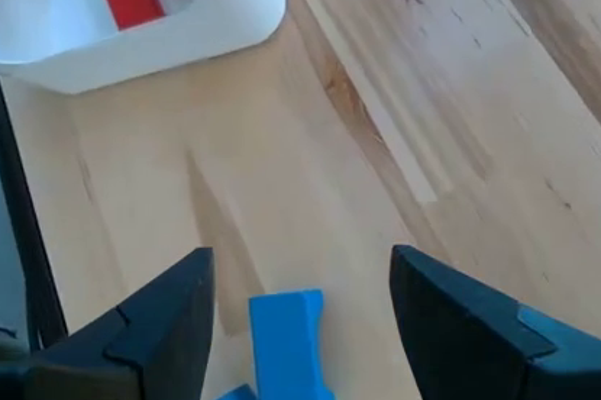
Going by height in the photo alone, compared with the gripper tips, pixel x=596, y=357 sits lower.
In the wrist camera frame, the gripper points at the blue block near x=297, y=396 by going down.
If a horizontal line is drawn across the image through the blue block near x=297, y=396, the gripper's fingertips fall above it.
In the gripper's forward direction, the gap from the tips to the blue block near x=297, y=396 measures 6.5 cm.
